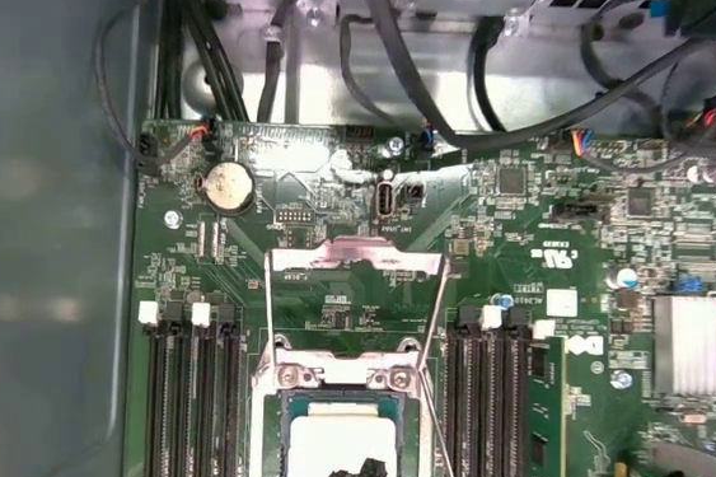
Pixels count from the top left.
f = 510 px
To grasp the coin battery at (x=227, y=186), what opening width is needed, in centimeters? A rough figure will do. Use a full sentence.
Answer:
Measured across, the coin battery at (x=227, y=186) comes to 2 cm.
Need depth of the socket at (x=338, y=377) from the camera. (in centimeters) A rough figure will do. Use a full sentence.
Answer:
Along the camera's viewing axis, the socket at (x=338, y=377) is 21 cm out.
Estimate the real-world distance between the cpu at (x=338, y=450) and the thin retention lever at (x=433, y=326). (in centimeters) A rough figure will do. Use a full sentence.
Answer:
Between the cpu at (x=338, y=450) and the thin retention lever at (x=433, y=326), the distance is 6 cm.
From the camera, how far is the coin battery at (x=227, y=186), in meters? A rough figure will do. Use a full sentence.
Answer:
Seen from the camera, the coin battery at (x=227, y=186) lies at a depth of 0.21 m.
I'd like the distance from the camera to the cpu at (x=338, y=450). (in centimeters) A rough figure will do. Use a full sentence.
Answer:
The camera is separated from the cpu at (x=338, y=450) by 20 cm.
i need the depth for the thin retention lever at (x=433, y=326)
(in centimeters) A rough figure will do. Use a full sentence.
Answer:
Measured from the camera, the thin retention lever at (x=433, y=326) is 21 cm away.
